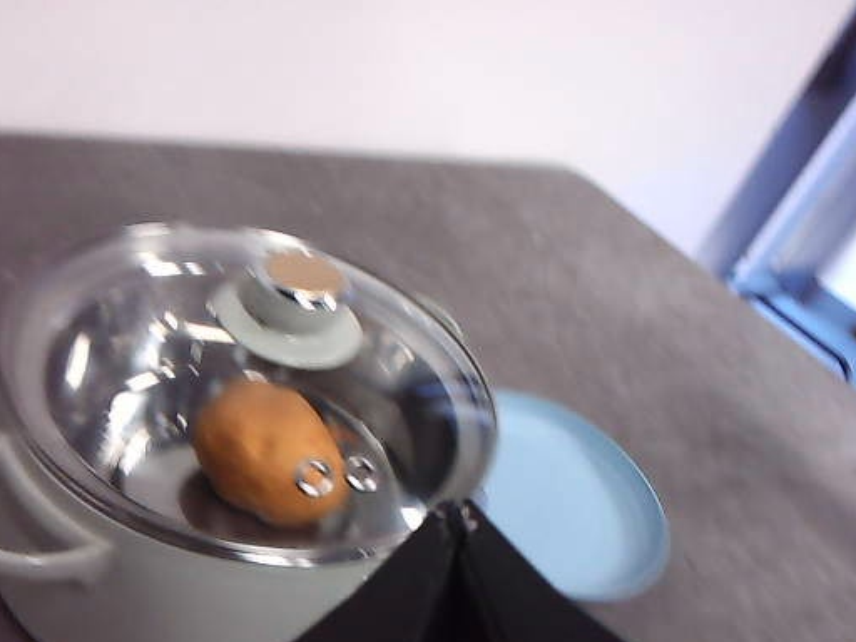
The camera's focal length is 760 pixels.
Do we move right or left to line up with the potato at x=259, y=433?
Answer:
left
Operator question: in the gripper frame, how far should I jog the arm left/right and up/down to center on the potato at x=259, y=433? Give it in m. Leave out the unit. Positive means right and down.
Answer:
(-0.101, 0.096)
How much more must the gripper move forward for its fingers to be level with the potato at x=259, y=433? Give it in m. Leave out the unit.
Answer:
0.242
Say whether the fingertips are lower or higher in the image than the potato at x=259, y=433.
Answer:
lower
